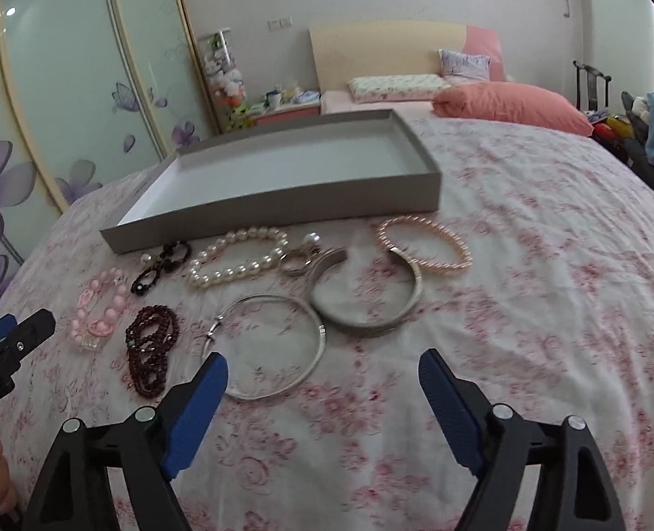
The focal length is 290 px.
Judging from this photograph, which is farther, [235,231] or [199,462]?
[235,231]

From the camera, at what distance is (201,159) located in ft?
1.239

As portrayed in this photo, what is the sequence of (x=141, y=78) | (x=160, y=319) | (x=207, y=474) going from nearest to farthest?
(x=207, y=474), (x=160, y=319), (x=141, y=78)

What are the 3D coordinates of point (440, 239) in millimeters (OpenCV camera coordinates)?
(81, -19, 194)

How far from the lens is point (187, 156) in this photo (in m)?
0.381

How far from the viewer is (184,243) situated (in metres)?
0.233

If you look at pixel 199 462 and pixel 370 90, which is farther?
pixel 370 90

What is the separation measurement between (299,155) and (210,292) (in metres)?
0.215

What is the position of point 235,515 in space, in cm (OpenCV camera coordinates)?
(-4.1, 11.1, 8.7)

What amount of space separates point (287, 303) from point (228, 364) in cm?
5.1

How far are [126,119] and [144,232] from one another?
1.392m

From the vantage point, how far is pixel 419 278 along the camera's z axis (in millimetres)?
161

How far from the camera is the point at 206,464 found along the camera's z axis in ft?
0.347

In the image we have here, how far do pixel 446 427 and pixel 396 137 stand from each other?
1.068ft

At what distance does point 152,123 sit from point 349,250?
1.638 m

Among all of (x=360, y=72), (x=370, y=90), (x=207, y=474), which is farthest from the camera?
(x=360, y=72)

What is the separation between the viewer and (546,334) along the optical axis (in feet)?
0.412

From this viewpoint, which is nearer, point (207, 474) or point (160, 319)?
point (207, 474)

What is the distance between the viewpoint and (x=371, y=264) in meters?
0.186

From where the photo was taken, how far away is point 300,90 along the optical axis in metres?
1.901

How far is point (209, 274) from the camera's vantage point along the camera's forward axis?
204mm

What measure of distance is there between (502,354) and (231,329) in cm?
15.5

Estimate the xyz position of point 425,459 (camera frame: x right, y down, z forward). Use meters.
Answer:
(0.043, 0.083, 0.098)
